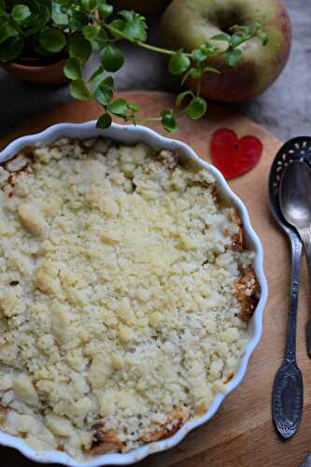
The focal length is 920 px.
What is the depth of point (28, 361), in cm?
50.7
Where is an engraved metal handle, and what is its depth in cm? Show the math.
Pixel: (289, 366)
Opposite edges: (285, 437), (296, 235)
Size in pixels = sqrt((296 - 285)**2 + (437 - 235)**2) = 202 px
Real size ~ 12.3 cm
Depth = focal length * real size / size in pixels = 920 * 12.3 / 202 = 56.0 cm
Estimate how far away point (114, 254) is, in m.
0.52
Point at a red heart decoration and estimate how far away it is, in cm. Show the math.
Pixel: (234, 152)
Opposite edges: (210, 146), (259, 159)
Size in pixels = sqrt((259 - 210)**2 + (159 - 146)**2) = 51 px
Real size ~ 3.2 cm
Depth = focal length * real size / size in pixels = 920 * 3.2 / 51 = 57.7 cm
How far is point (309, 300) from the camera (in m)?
0.58
